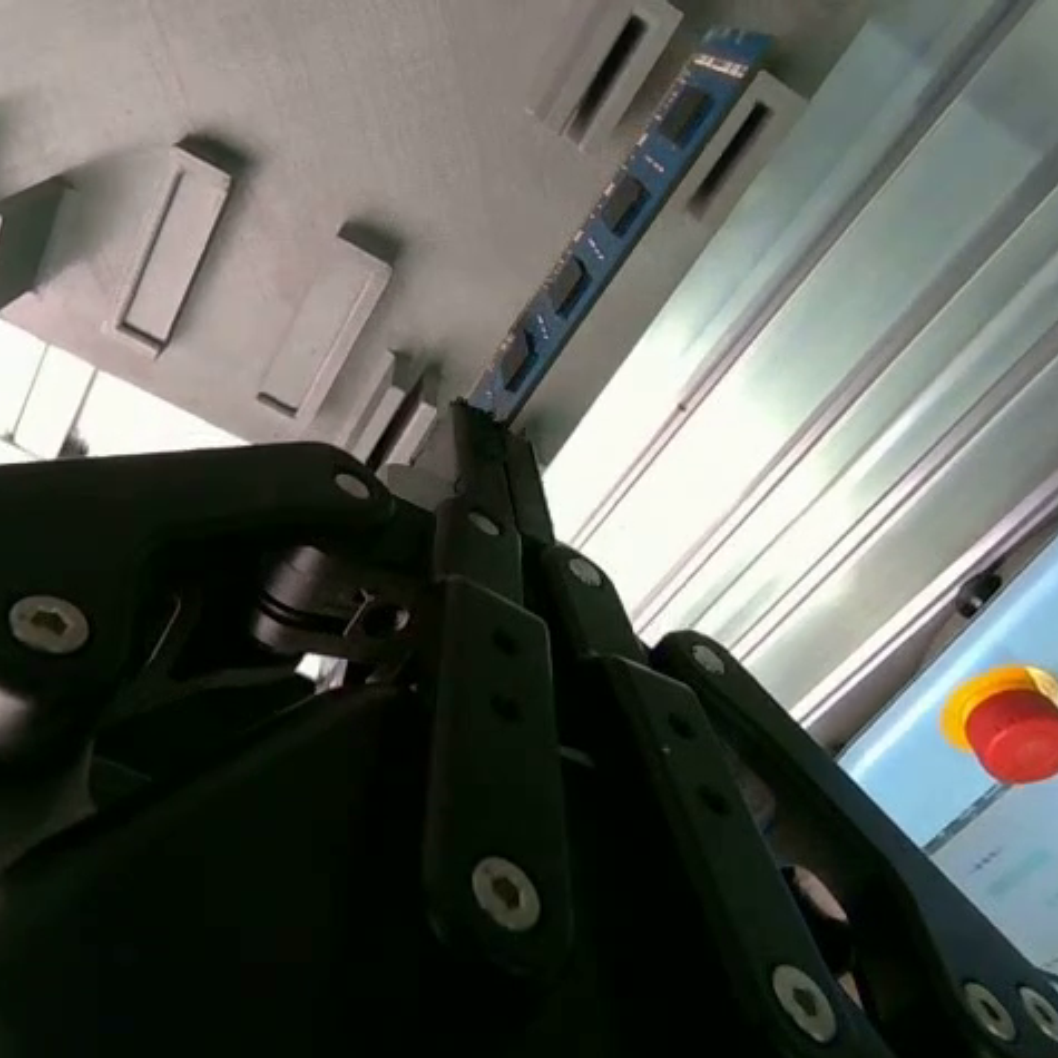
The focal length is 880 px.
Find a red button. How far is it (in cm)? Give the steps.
Position in the image: (1025, 740)
Endpoints: (984, 702), (1057, 774)
Size in the image = sqrt((1057 - 984)**2 + (774 - 702)**2) = 103 px
Physical size ~ 3.0 cm
Distance = focal length * physical size / size in the image = 880 * 3.0 / 103 = 25.6 cm
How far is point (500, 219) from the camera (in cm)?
23.9
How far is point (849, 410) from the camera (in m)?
0.270
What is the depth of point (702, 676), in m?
0.115
